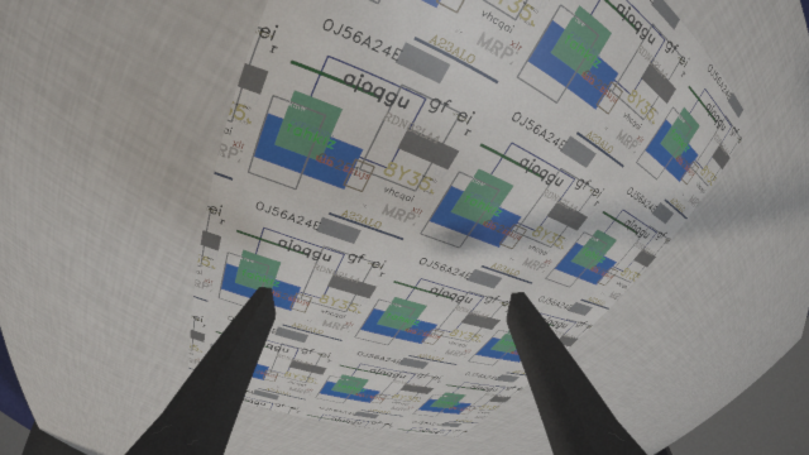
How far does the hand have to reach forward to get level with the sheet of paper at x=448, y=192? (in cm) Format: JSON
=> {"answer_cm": 2.9}
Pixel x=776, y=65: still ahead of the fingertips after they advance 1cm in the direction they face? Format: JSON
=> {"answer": true}
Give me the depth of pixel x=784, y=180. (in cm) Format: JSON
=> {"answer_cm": 15.0}
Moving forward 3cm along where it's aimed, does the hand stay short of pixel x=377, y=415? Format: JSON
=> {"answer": true}
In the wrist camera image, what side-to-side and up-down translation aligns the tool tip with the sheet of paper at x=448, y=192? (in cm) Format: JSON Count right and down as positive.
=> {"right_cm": 2.1, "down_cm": -2.9}
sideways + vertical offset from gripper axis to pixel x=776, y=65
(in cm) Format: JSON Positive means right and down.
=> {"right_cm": 19.5, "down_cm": -10.4}
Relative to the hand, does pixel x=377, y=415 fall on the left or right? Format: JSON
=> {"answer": "left"}
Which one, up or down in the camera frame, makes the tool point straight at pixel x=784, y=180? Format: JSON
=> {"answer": "up"}
